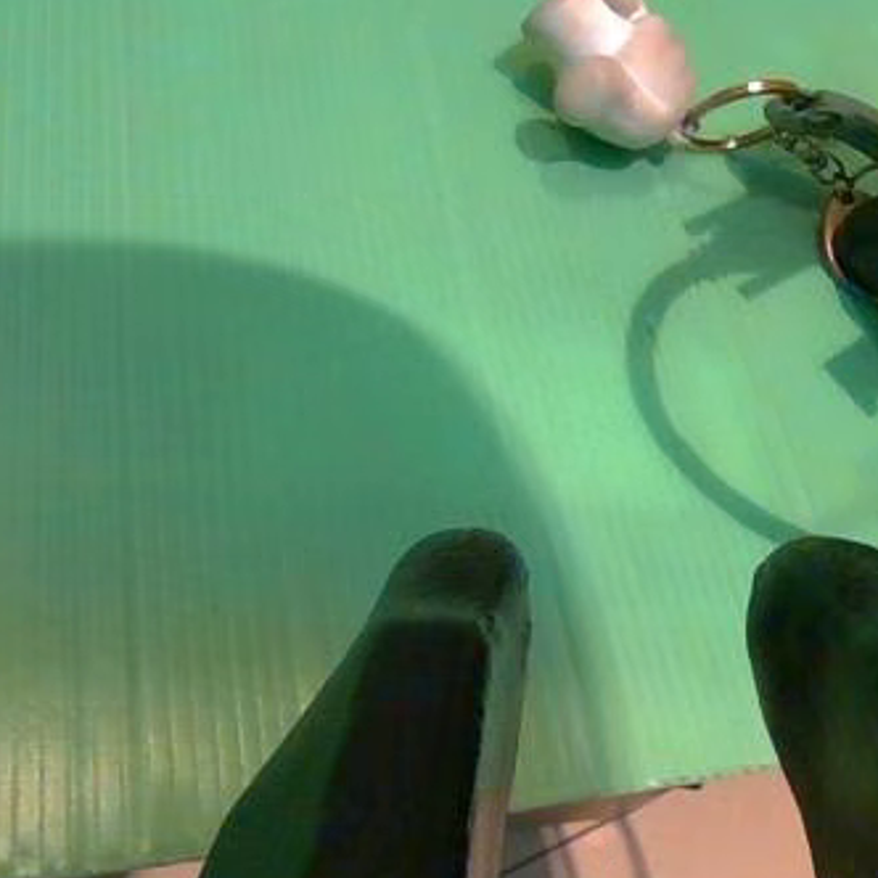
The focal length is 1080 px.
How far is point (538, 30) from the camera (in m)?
0.207
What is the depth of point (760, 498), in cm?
19.7
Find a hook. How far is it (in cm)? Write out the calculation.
Pixel: (606, 56)
Edge pixels: (555, 113), (663, 20)
Size in pixels = sqrt((663 - 555)^2 + (113 - 20)^2) = 143 px
Physical size: about 2.7 cm
Distance from the camera = focal length * physical size / size in pixels = 1080 * 2.7 / 143 = 20.4 cm
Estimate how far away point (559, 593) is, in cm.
17.3
